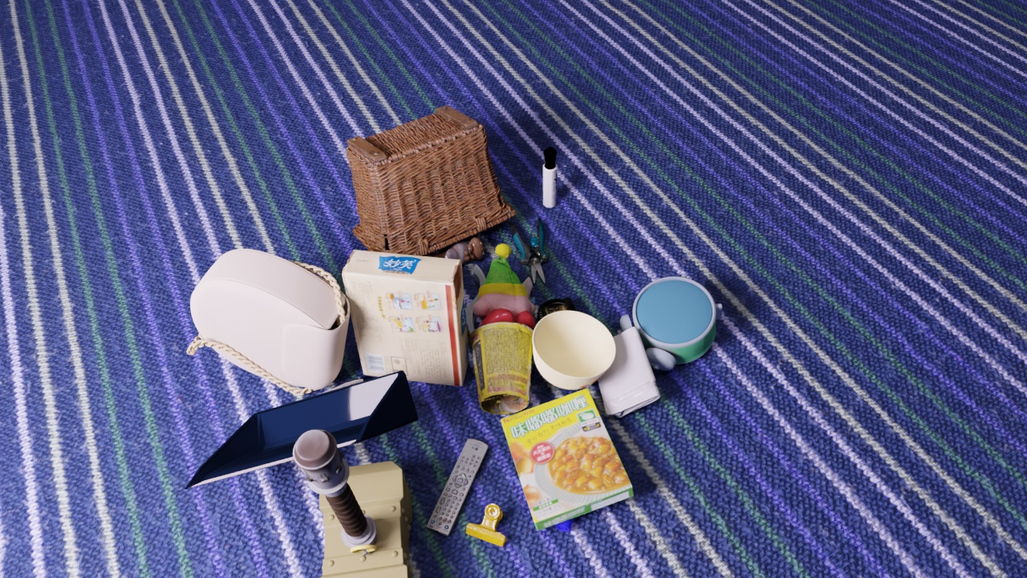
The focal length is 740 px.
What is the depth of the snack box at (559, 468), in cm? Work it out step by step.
Edge pixels: (545, 402), (586, 513)
Real span across the line of sight ≈ 15.6 cm
Span in pixels = √((586 - 545)² + (513 - 402)²) = 118 px
Depth = focal length × real span / span in pixels = 740 × 15.6 / 118 = 97.8 cm
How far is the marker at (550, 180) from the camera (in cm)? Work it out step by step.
Edge pixels: (549, 146), (549, 208)
Real span across the line of sight ≈ 10.7 cm
Span in pixels = 208 - 146 = 62 px
Depth = focal length × real span / span in pixels = 740 × 10.7 / 62 = 127.7 cm
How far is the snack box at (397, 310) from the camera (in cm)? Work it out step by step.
Edge pixels: (411, 255), (411, 381)
Real span across the line of sight ≈ 17.8 cm
Span in pixels = 381 - 255 = 126 px
Depth = focal length × real span / span in pixels = 740 × 17.8 / 126 = 104.5 cm
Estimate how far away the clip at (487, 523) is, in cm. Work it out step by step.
Edge pixels: (492, 503), (492, 544)
Real span across the line of sight ≈ 5.2 cm
Span in pixels = 544 - 503 = 41 px
Depth = focal length × real span / span in pixels = 740 × 5.2 / 41 = 93.9 cm
